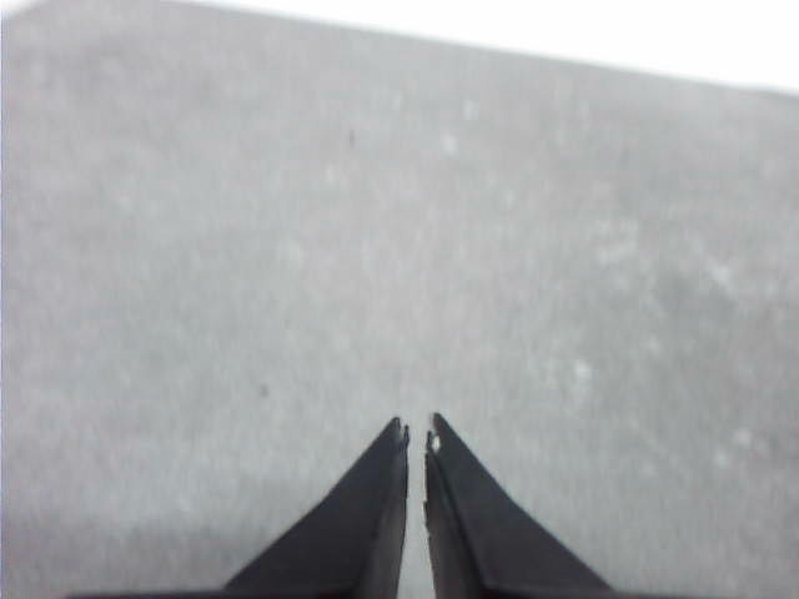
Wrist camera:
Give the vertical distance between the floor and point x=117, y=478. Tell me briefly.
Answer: It's 0.0 cm up.
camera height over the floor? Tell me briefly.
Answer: The camera is at 20.1 cm.
